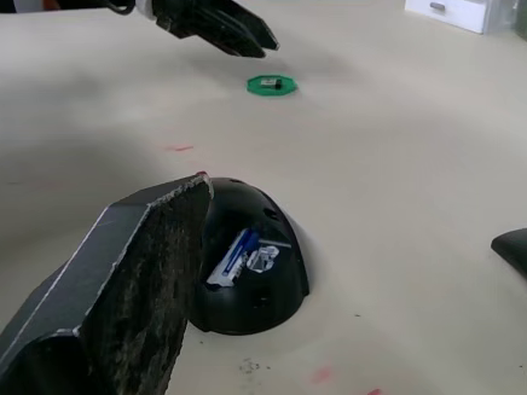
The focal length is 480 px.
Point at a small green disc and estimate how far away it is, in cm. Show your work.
Pixel: (268, 85)
Endpoints: (248, 85), (296, 85)
Apparent size = 296 − 248 = 48 px
Actual size ≈ 4.5 cm
Depth = focal length × actual size / apparent size = 480 × 4.5 / 48 = 45.0 cm
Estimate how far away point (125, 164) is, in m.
0.318
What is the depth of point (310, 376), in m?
0.181
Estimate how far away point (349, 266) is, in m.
0.238
